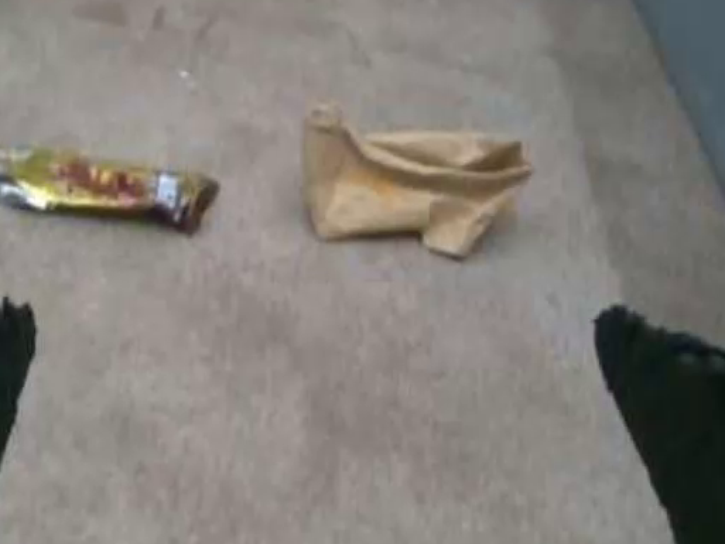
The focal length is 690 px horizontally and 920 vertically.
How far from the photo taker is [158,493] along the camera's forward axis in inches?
14.77

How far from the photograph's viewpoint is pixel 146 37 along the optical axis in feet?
2.519

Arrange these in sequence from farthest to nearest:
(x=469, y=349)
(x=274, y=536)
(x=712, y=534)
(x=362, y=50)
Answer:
(x=362, y=50)
(x=469, y=349)
(x=274, y=536)
(x=712, y=534)

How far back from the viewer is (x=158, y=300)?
1.584 feet

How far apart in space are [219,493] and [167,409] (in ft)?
0.200

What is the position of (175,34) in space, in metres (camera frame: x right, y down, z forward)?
(-0.217, -0.206, 0.784)

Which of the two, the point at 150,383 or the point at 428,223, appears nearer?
the point at 150,383

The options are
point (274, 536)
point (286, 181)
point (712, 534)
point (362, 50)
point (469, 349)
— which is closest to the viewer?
point (712, 534)

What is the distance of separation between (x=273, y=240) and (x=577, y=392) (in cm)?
23.9

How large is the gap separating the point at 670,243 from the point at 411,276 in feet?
0.803

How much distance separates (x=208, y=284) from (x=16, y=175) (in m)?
0.183

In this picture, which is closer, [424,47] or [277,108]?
[277,108]

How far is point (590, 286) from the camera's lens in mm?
580

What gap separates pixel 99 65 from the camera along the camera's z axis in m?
0.705

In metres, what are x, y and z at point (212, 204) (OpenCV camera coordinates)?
(-0.127, -0.043, 0.572)

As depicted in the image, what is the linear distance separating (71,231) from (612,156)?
20.73 inches

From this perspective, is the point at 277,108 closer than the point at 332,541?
No

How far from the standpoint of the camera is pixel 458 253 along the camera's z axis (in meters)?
0.572

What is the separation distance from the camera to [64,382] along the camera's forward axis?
41.4 centimetres

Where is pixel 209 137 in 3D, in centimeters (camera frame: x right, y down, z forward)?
(-14.6, -9.5, 64.4)

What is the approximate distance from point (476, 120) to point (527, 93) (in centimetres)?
9.7

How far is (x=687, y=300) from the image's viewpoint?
590 mm

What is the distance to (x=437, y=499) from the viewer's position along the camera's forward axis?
0.411 metres
